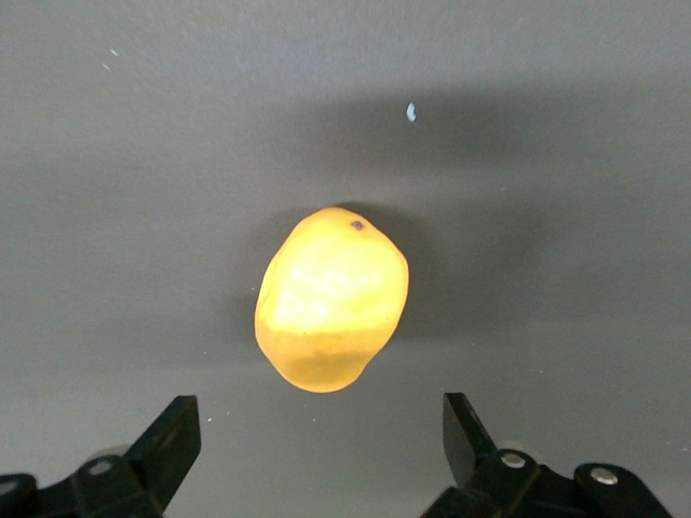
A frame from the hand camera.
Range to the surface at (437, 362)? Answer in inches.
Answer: 9
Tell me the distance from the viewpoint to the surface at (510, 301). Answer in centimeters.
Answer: 21
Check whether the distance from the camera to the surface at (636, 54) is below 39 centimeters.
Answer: yes
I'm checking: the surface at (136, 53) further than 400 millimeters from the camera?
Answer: no
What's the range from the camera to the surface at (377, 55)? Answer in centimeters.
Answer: 16
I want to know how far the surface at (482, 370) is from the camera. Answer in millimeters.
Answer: 231
